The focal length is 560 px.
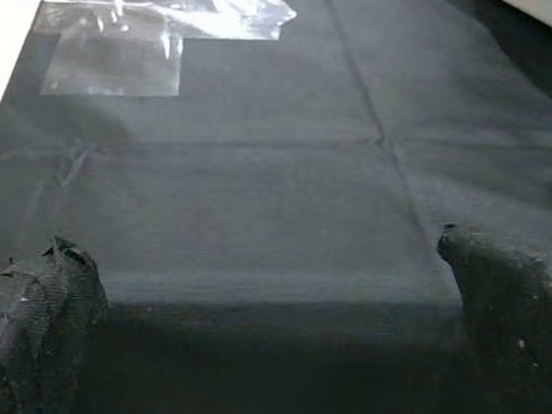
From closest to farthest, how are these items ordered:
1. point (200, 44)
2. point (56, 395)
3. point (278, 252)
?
point (56, 395) < point (278, 252) < point (200, 44)

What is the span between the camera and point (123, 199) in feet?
0.56

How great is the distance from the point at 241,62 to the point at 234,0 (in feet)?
0.14

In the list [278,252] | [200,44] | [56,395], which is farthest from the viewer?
[200,44]

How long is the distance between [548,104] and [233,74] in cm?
12.1

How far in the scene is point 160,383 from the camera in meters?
0.18

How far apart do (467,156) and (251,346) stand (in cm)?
9.7

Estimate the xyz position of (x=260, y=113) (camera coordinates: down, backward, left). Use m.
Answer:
(-0.034, -0.203, 0.006)

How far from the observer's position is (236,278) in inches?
6.53

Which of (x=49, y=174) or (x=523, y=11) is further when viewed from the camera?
(x=523, y=11)

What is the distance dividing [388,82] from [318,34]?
0.127 feet

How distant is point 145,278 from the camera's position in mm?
162

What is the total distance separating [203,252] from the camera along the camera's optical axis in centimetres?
16.1

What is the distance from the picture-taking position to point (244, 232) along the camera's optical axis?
6.57 inches

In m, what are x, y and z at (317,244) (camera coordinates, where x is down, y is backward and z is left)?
(0.011, -0.169, -0.012)

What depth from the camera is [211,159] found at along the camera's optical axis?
0.19 m

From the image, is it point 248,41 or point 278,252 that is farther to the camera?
point 248,41

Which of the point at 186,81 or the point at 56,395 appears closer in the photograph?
the point at 56,395

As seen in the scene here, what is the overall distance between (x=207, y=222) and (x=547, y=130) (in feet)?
0.43

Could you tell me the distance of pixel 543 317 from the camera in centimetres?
7.6

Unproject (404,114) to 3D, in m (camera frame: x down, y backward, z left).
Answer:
(-0.034, -0.208, -0.047)

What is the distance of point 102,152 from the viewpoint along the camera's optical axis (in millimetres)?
184

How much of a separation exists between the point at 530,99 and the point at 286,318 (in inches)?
5.20
